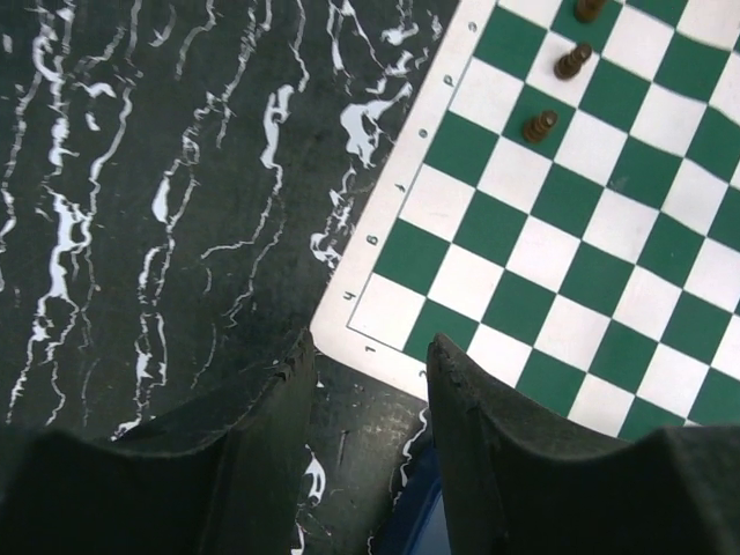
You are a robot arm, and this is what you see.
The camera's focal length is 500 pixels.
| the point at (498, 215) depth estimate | 31.0 cm |
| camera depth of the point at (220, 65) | 30.8 cm |
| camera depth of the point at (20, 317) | 30.5 cm |
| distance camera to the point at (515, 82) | 31.1 cm |
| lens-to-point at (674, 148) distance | 31.2 cm |
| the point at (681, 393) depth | 31.2 cm |
